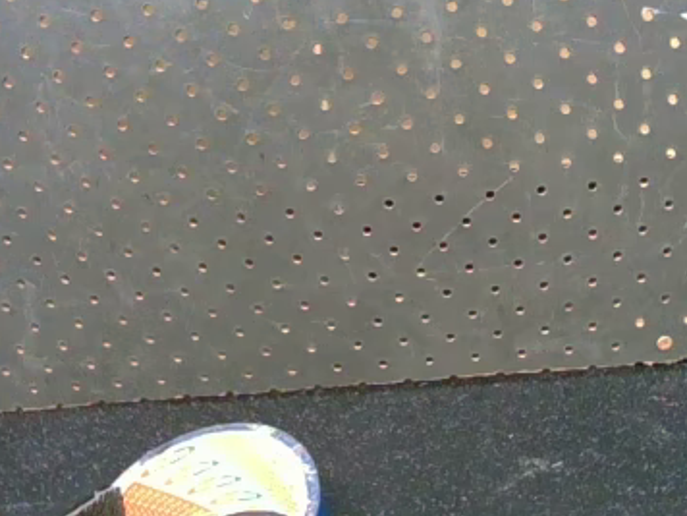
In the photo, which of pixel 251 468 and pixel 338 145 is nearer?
pixel 251 468

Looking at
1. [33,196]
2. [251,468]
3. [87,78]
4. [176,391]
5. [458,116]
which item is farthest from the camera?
[176,391]

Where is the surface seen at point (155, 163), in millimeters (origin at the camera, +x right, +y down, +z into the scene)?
(-94, -47, 334)

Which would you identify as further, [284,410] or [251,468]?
[284,410]

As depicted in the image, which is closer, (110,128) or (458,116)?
(458,116)

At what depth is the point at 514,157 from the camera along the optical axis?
0.306m

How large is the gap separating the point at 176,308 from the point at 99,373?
0.067m

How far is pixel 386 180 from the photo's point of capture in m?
0.319

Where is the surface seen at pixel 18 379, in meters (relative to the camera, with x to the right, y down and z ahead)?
(-0.189, 0.072, 0.387)

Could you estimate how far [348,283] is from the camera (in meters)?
0.339

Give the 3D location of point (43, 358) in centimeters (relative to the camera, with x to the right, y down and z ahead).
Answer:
(-17.2, 5.9, 38.0)

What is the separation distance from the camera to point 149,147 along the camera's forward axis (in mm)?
332

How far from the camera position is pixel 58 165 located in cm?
34.2

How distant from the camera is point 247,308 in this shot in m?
0.352

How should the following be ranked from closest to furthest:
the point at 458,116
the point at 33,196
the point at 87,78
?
1. the point at 458,116
2. the point at 87,78
3. the point at 33,196

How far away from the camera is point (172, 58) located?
0.317 meters

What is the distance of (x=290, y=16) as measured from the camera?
0.991ft

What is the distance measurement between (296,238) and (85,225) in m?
0.112

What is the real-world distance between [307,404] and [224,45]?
0.624 ft

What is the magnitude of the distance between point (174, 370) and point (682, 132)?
298mm

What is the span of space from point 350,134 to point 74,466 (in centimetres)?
22.4

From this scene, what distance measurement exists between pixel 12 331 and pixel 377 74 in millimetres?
252

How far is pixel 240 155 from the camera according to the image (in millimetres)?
326
